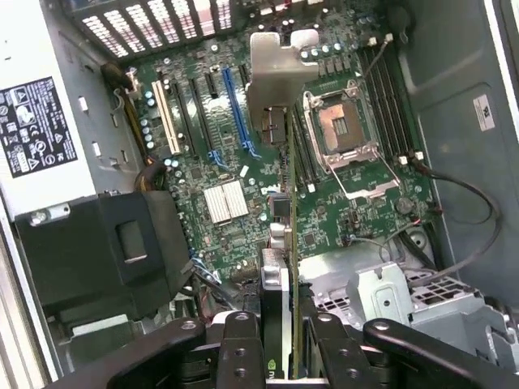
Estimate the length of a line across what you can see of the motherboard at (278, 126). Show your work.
Physical size ~ 29.5 cm
Edge pixels: (251, 16), (311, 255)
Apparent size = sqrt((311 - 251)**2 + (255 - 16)**2) = 246 px
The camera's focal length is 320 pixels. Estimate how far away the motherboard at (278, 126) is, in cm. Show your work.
Depth = focal length * physical size / apparent size = 320 * 29.5 / 246 = 38.4 cm
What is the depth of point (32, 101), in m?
0.233
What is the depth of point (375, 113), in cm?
38.6
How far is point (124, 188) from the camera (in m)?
0.294
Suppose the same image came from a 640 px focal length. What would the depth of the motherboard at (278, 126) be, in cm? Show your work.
Depth = focal length * physical size / apparent size = 640 * 29.5 / 246 = 76.7 cm
